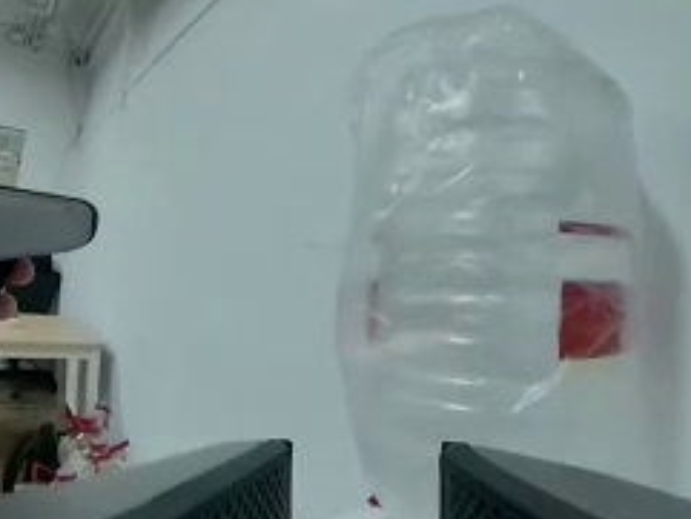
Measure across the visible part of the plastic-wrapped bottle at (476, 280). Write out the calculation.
Real size ≈ 24.6 cm
Endpoints: (341, 283), (633, 277)
Size in the image = √((633 - 341)² + (283 - 277)²) = 292 px
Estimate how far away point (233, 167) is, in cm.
112.7
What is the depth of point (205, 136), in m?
1.303
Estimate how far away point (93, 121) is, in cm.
302.6
